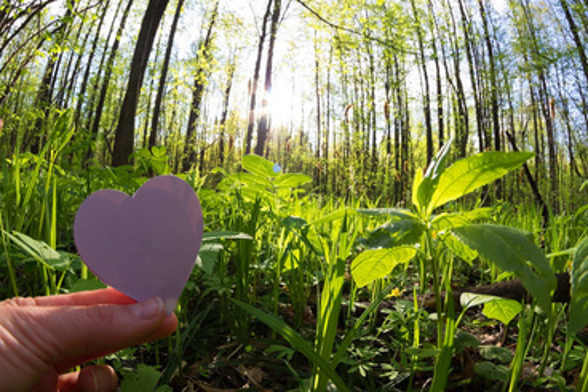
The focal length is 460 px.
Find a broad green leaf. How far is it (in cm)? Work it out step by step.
Pixel: (513, 256)
Edges: (470, 224), (553, 288)
Span in the image = sqrt((553 - 470)^2 + (288 - 224)^2) = 105 px
True span ≈ 8.0 cm
Distance from the camera = focal length * true span / span in the image = 460 * 8.0 / 105 = 35.0 cm
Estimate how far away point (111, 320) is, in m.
0.39
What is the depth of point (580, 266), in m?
0.31
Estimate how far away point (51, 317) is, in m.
0.38
